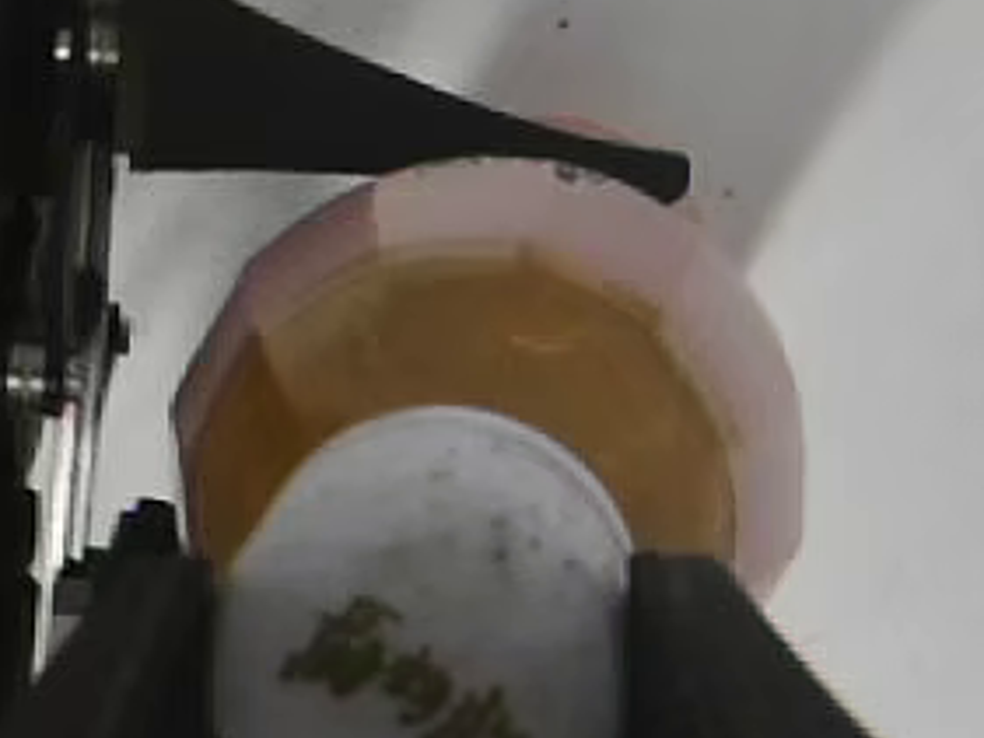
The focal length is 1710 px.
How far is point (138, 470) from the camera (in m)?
0.338
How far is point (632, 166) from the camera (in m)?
0.203
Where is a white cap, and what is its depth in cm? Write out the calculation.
Pixel: (428, 585)
Edge pixels: (219, 639), (618, 658)
Span in the image = sqrt((618 - 219)^2 + (658 - 639)^2) = 399 px
Real span ≈ 2.5 cm
Distance = focal length * real span / span in the image = 1710 * 2.5 / 399 = 10.7 cm
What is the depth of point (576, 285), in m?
0.146
